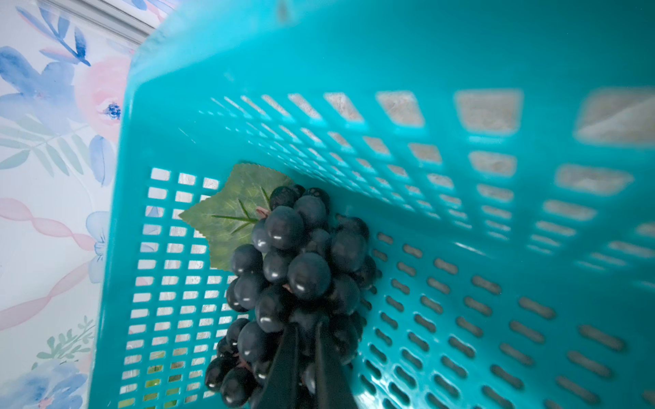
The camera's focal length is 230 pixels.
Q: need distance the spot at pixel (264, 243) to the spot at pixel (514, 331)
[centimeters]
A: The spot at pixel (264, 243) and the spot at pixel (514, 331) sit about 10.7 centimeters from each other.
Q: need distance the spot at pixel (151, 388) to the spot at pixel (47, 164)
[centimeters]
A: The spot at pixel (151, 388) and the spot at pixel (47, 164) sit about 46.7 centimeters from each other.
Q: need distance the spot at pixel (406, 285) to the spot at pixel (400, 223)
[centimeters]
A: The spot at pixel (406, 285) and the spot at pixel (400, 223) sit about 2.9 centimeters from each other.
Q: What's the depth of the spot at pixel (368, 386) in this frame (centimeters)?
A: From where the picture was taken, the spot at pixel (368, 386) is about 12.8 centimeters away.
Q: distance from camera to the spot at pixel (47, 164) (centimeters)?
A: The spot at pixel (47, 164) sits 40.0 centimeters from the camera.
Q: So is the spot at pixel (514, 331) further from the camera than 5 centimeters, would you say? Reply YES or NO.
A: YES
